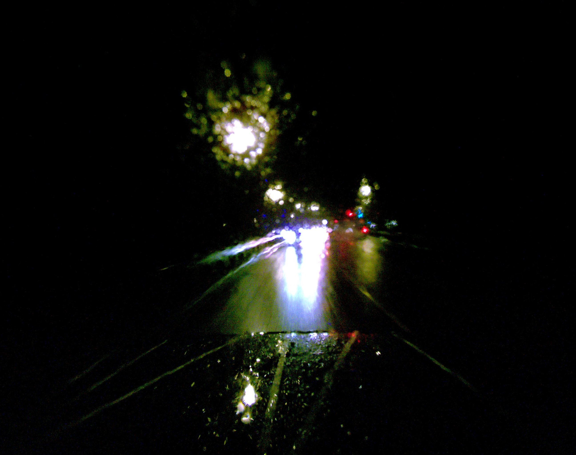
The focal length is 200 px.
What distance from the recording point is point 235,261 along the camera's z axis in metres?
9.70

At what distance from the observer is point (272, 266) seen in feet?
28.6

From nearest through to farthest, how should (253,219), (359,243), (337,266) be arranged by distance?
(337,266) < (359,243) < (253,219)

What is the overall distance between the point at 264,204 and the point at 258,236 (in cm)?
4810

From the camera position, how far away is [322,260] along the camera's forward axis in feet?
32.2

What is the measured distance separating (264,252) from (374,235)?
1880cm

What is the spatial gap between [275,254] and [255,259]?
253 cm

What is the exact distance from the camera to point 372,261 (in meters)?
9.23

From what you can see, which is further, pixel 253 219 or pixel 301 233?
pixel 253 219

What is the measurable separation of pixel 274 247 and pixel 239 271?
27.9ft

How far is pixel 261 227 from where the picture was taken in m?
28.3

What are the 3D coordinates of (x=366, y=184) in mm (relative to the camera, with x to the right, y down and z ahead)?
(21217, -12462, 55782)

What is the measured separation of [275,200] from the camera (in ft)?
136

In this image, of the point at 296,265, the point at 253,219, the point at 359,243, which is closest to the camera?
the point at 296,265

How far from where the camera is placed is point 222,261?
7420mm

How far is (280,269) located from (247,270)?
1317 mm

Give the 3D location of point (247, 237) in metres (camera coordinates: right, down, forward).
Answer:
(-4.29, 0.76, 20.61)

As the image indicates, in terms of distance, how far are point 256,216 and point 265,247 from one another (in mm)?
13471

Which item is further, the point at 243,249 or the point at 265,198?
the point at 265,198

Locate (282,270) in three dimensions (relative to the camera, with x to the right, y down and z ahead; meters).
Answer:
(-0.25, 1.58, 7.92)

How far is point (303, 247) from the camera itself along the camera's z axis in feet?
55.2

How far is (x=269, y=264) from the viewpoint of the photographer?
940 cm

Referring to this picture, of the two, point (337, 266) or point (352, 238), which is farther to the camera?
point (352, 238)
